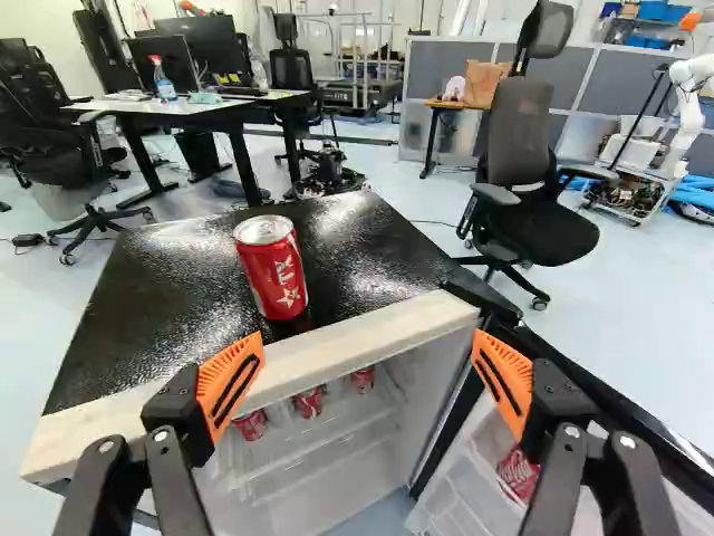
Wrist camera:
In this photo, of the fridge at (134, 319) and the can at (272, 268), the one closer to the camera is the can.
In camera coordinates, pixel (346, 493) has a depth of 738 millimeters.
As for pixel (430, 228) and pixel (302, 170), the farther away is pixel (302, 170).
